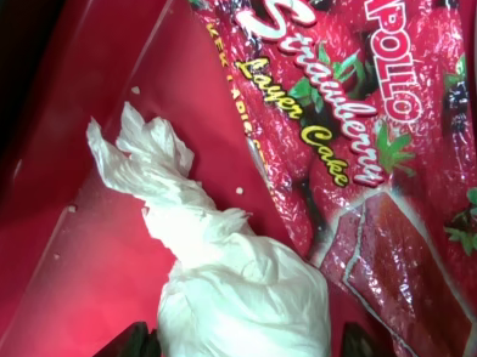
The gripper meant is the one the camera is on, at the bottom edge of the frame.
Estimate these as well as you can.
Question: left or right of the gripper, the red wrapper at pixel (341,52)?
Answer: right

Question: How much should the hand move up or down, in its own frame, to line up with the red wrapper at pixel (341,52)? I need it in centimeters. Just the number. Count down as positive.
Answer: -6.4

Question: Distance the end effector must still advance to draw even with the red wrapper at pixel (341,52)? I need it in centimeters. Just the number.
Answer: 2.5

